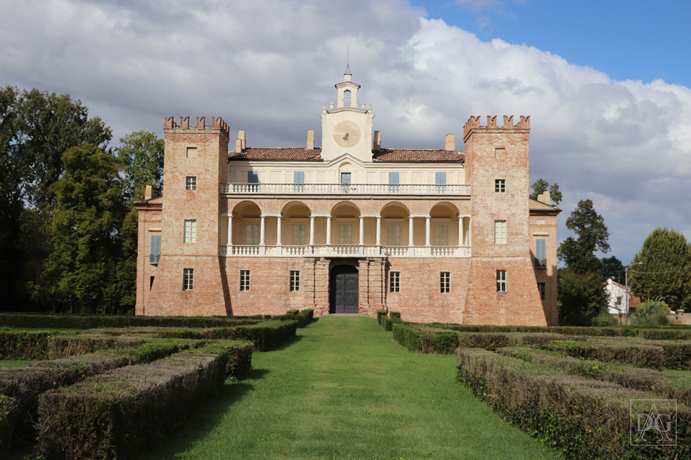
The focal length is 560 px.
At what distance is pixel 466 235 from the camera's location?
146ft

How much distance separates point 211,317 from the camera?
1141 inches

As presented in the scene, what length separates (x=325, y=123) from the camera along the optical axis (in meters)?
45.2

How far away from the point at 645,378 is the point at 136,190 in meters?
50.1

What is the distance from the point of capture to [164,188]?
41.4 meters

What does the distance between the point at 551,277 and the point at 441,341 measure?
28941mm

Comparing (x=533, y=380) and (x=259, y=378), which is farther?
(x=259, y=378)

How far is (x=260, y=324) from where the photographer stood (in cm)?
2062

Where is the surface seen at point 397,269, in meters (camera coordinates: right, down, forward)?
(3.84, 2.90, 41.59)

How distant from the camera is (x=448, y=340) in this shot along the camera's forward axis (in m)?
18.9

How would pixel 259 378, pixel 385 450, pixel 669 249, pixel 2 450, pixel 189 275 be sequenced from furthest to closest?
1. pixel 669 249
2. pixel 189 275
3. pixel 259 378
4. pixel 385 450
5. pixel 2 450

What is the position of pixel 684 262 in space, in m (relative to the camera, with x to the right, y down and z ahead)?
(35.25, 3.37, 58.66)

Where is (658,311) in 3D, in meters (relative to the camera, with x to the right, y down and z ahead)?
(23.61, 6.14, 42.53)

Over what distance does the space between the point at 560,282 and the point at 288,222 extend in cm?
2605

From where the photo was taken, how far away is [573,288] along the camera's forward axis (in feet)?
165

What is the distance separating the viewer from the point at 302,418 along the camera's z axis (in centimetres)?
948

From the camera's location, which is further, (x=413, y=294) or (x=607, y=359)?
(x=413, y=294)

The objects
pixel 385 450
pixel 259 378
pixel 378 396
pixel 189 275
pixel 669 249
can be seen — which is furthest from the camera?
pixel 669 249

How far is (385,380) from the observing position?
13.3 m

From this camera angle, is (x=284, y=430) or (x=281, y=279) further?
(x=281, y=279)

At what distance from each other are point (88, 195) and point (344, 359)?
112 ft

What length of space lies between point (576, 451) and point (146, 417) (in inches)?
223

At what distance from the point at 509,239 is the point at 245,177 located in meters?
20.6
